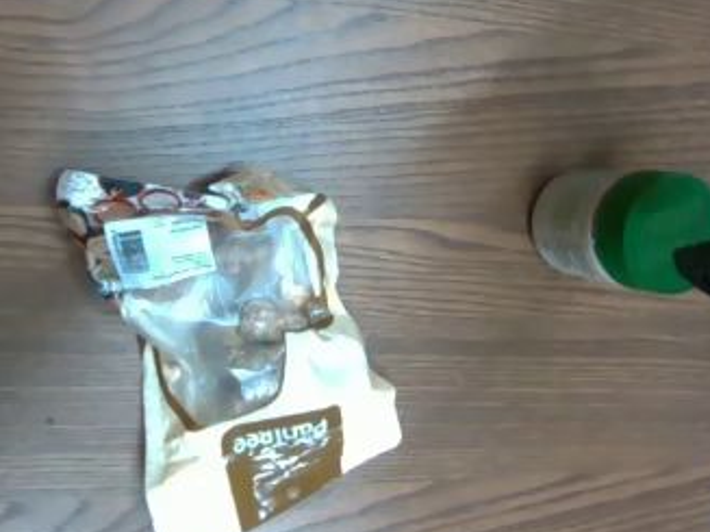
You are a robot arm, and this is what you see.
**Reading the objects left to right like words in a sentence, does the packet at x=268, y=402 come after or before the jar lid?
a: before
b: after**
a

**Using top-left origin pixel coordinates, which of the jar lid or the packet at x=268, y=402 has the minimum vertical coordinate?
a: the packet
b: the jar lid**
b

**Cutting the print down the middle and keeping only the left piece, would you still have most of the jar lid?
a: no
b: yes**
a

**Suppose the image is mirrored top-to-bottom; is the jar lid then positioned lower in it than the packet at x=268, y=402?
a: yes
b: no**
a

